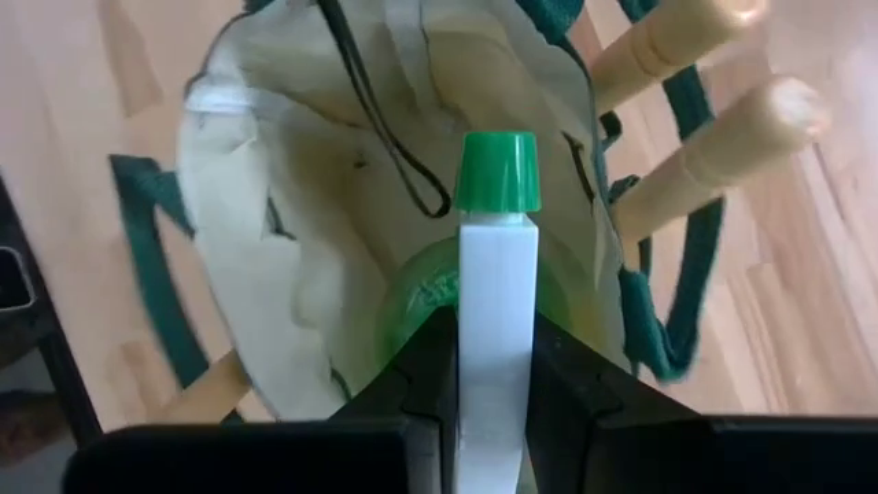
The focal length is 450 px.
How much is the width of the green nozzle cap (cm)?
1.4cm.
I'm trying to figure out if the green nozzle cap or the bag is closer to the camera. Which?
1. the bag
2. the green nozzle cap
2. the green nozzle cap
If you measured straight from the green nozzle cap at (x=498, y=176) to the bag at (x=416, y=80) with a ruler, what would you get?
1. 9.2cm
2. 5.3cm
3. 3.0cm
4. 1.7cm
1. 9.2cm
